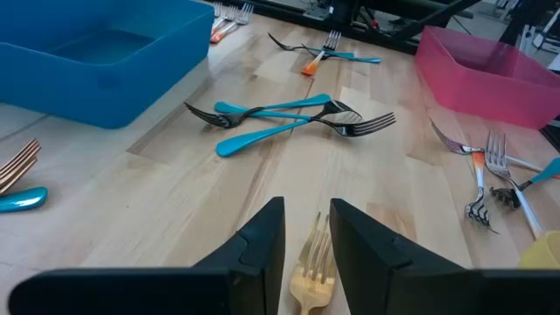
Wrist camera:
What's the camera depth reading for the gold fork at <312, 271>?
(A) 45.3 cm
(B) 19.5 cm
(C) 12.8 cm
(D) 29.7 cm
(B) 19.5 cm
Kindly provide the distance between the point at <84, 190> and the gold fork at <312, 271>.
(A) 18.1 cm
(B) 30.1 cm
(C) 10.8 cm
(A) 18.1 cm
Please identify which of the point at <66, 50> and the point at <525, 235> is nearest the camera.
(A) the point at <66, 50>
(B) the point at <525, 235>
(B) the point at <525, 235>
